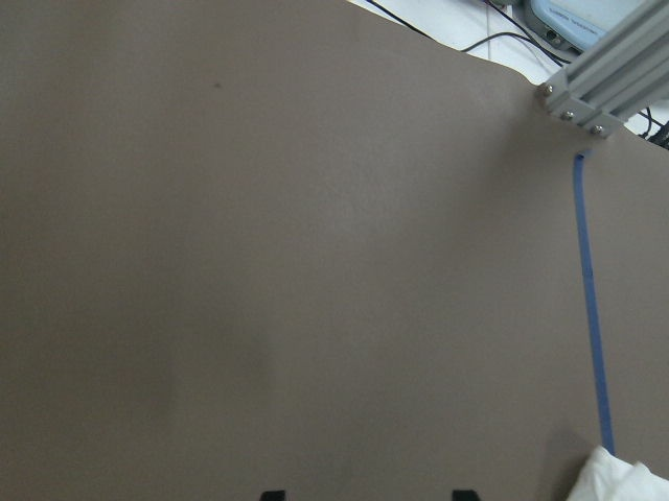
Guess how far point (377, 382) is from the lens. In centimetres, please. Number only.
25.0
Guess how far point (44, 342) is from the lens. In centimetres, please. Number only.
19.9
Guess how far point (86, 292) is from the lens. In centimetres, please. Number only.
21.2
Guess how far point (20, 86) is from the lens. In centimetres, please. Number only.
23.4
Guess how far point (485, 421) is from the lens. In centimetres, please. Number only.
26.7
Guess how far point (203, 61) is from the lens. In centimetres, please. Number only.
28.2
